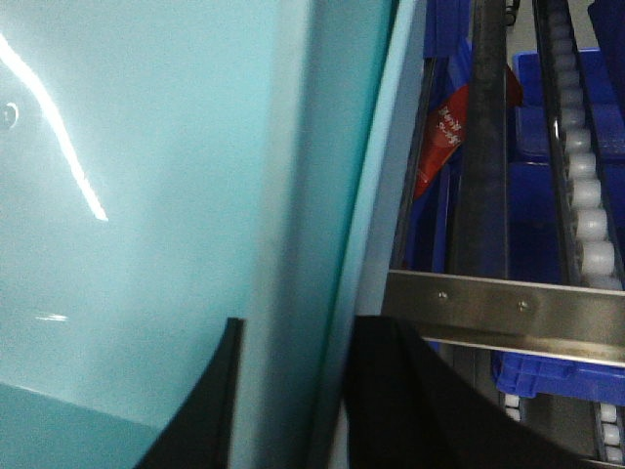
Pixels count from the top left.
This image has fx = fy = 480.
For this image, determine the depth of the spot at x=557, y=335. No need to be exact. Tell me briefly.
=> The z-distance from the camera to the spot at x=557, y=335 is 33 centimeters.
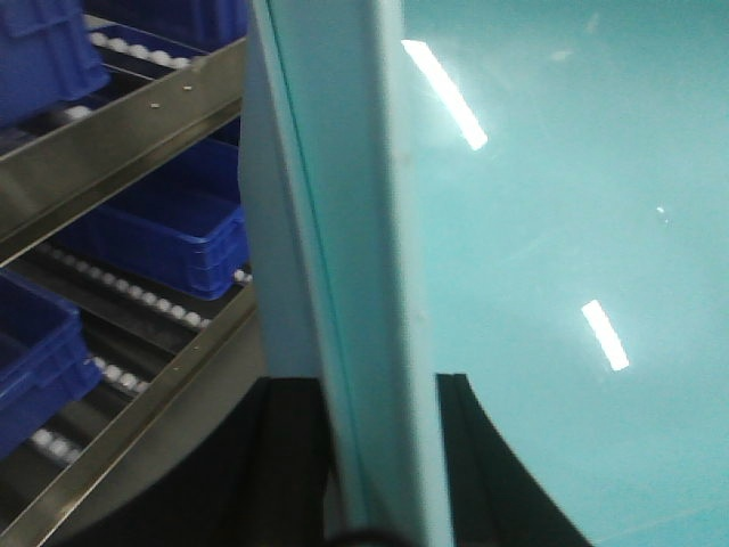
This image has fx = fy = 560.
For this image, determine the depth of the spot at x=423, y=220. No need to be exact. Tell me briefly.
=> The z-distance from the camera to the spot at x=423, y=220 is 18 centimeters.
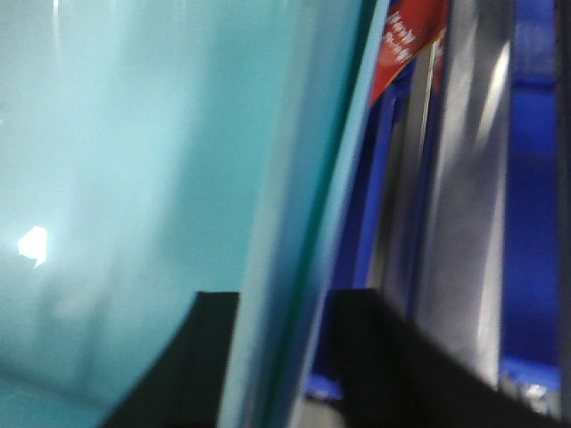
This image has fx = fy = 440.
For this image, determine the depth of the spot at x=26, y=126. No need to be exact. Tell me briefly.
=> The z-distance from the camera to the spot at x=26, y=126 is 23 centimeters.
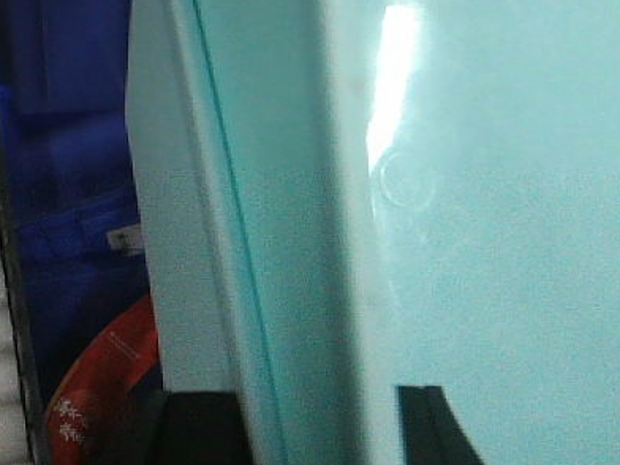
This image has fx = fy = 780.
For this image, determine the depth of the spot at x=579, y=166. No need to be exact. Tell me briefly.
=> The z-distance from the camera to the spot at x=579, y=166 is 22 centimeters.
